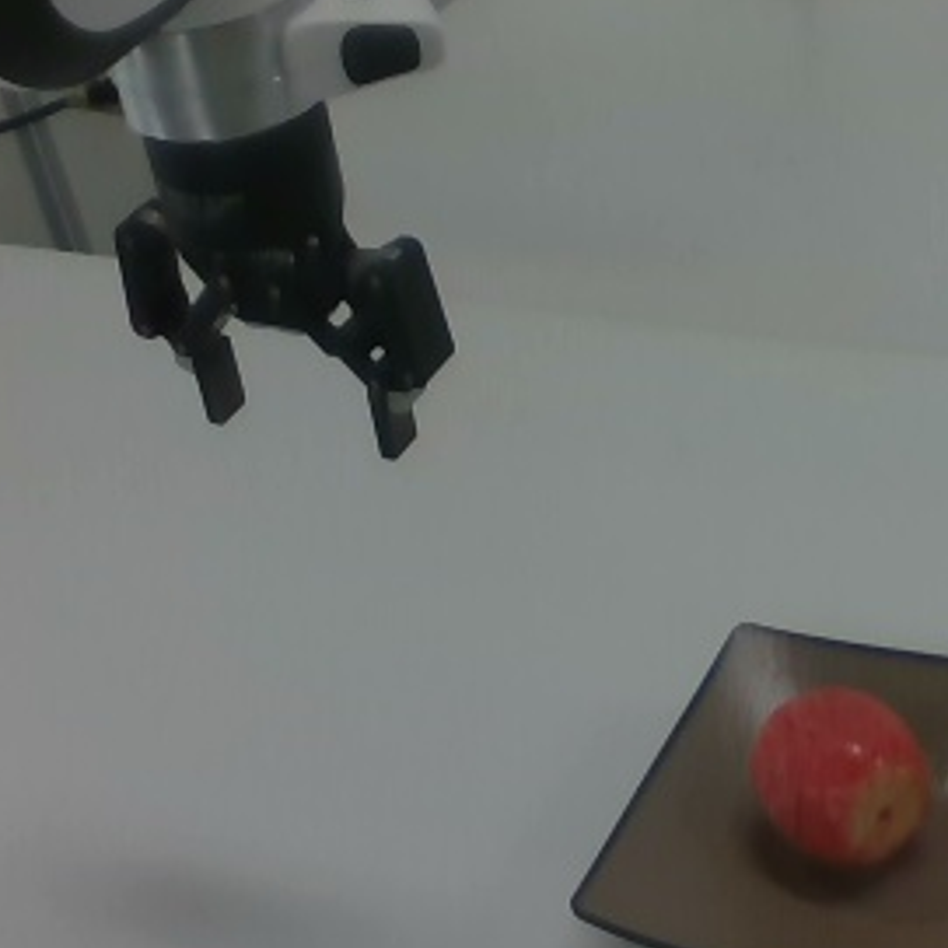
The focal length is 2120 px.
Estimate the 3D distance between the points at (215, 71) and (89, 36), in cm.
8.9
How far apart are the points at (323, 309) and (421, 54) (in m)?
0.119
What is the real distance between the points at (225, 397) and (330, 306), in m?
0.100
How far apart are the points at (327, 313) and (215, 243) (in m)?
0.062
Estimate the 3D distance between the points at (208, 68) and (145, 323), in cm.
17.5
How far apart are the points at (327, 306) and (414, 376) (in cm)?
4.7
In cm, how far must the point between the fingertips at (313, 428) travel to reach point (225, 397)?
4.5
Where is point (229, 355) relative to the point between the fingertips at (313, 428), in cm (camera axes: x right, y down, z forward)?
-3.9, -3.3, 0.8
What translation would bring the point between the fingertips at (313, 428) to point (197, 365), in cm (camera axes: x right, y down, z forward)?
-5.0, -2.8, -0.8
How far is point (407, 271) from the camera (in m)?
0.872
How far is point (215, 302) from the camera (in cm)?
90.7
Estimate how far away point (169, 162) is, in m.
0.840
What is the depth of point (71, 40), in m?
0.715
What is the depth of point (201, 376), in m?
0.949
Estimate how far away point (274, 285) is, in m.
0.880
